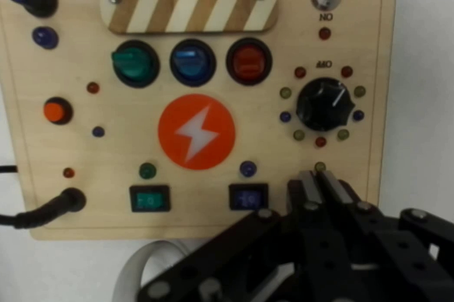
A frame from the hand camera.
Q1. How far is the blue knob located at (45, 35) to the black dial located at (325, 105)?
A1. Estimated: 13.9 centimetres.

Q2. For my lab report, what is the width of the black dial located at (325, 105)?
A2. Probably around 2.6 centimetres.

